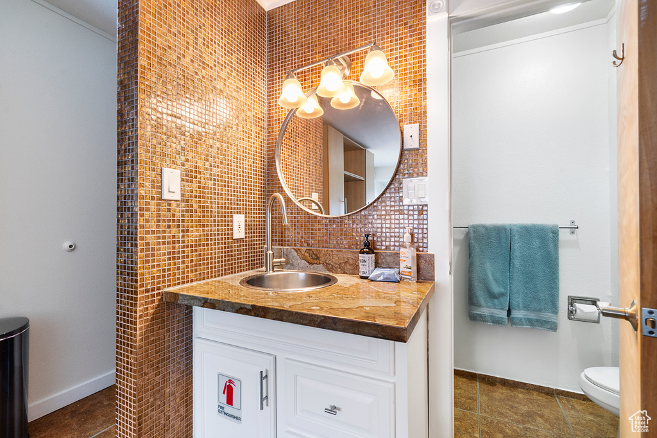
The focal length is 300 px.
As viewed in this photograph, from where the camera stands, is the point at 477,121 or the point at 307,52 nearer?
the point at 307,52

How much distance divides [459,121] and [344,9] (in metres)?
1.26

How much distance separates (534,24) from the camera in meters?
1.97

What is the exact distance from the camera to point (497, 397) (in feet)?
6.56

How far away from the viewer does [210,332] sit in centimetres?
118

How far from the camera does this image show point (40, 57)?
5.85ft

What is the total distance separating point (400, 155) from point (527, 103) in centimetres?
140

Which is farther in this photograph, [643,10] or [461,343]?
[461,343]

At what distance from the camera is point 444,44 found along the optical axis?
1.32 metres

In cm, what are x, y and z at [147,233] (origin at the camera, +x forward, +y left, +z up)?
(110, 67, -5)

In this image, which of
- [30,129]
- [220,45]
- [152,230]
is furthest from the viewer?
[30,129]

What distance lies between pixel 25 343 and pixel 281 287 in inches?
53.0

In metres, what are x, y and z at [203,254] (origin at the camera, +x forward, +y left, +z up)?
(1.33, 0.56, -0.16)

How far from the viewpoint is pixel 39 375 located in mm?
1732

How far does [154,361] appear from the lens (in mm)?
1123

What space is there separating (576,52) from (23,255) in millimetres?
3667

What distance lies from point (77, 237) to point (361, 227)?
1872mm

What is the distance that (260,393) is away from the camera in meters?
1.02

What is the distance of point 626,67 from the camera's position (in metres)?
0.81

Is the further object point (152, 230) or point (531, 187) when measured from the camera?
point (531, 187)

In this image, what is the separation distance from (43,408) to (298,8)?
272 cm

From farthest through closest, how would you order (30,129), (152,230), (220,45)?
(30,129) → (220,45) → (152,230)

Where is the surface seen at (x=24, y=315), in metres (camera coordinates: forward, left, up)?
(1.69, 1.73, -0.55)
